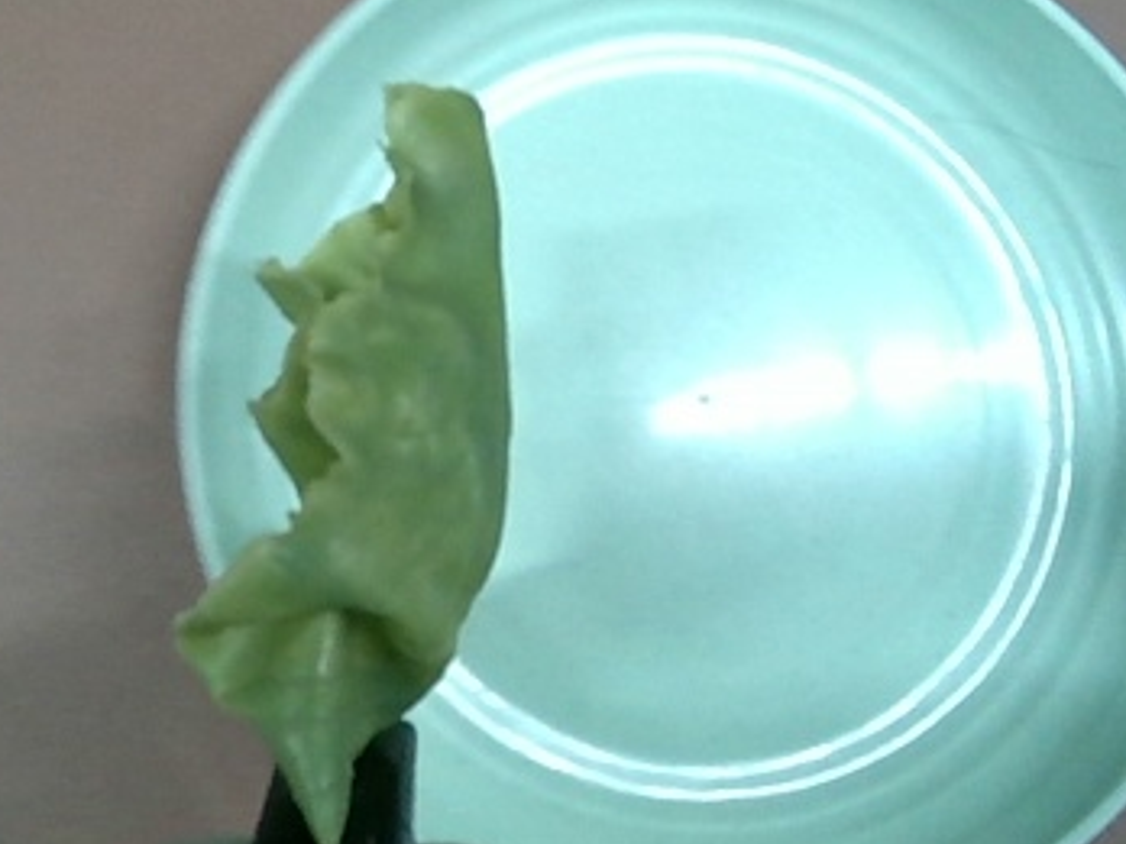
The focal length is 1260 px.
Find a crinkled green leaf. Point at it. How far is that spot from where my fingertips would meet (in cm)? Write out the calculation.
Where the fingertips would meet: at (348, 830), depth: about 16.4 cm
Crinkled green leaf: at (370, 441), depth: about 12.2 cm
Ahead = object depth - fingertip depth = 12.2 - 16.4 = -4.2 cm
Right of the fingertips: about 0.5 cm
Down from the fingertips: about -5.4 cm
Total distance = sqrt(ahead^2 + right^2 + down^2) = sqrt((-4.2)^2 + 0.5^2 + (-5.4)^2) = 6.9 cm
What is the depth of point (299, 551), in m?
0.119
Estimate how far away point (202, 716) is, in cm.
24.1
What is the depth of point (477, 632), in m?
0.240
